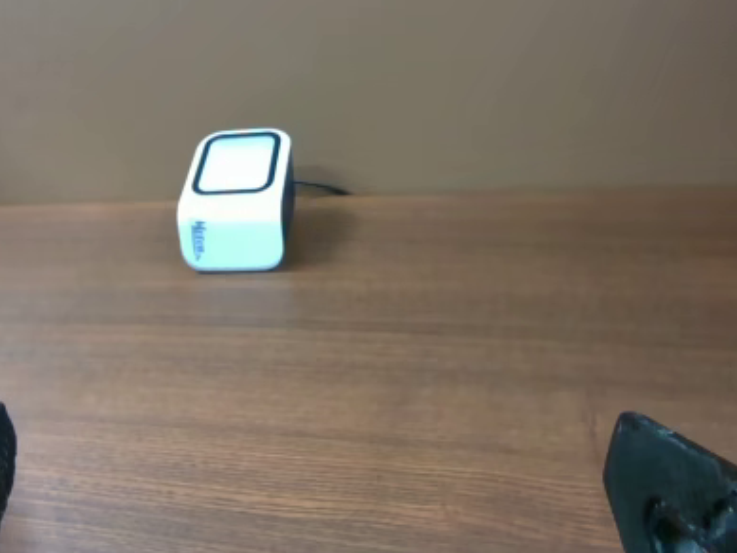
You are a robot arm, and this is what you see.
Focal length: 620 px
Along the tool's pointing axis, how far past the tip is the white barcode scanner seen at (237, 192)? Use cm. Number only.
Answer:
40.5
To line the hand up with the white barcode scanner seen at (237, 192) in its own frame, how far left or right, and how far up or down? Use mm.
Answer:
64 left and 125 down
